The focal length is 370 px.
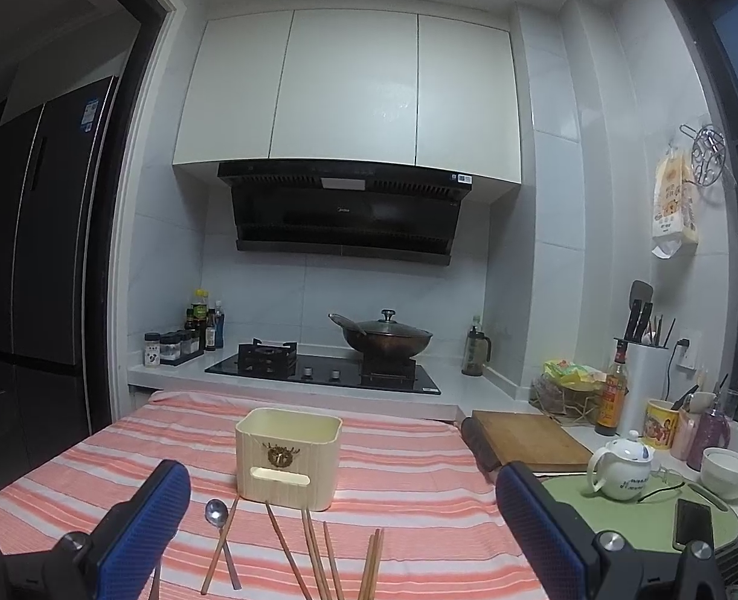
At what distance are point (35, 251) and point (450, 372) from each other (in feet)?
5.509

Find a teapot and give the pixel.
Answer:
[622,468]

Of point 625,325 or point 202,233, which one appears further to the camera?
point 202,233

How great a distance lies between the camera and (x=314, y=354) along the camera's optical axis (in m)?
1.546

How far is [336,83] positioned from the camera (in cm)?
118.0

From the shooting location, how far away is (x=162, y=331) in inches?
47.56

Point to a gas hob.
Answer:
(324,365)

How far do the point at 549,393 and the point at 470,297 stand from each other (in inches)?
26.89

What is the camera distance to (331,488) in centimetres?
53.0

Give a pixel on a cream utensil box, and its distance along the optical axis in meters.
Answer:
(287, 458), 0.505 meters

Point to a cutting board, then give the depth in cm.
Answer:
[529,441], 67.9 cm

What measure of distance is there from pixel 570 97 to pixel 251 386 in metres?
1.467

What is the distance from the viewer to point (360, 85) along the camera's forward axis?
3.876ft

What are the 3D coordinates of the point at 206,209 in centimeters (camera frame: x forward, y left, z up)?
(152.1, 71.6, 42.6)

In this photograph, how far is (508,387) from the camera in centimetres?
115.8

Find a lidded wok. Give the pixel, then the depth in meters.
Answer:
[381,338], 1.169 meters

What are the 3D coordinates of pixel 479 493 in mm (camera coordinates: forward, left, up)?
(588, -209, -343)

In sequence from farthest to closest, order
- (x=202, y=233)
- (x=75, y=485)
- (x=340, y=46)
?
(x=202, y=233) > (x=340, y=46) > (x=75, y=485)

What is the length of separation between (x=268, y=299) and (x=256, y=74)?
0.952m

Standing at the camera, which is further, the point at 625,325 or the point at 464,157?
the point at 464,157

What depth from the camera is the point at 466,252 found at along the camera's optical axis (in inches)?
61.95

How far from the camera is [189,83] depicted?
1.172 m
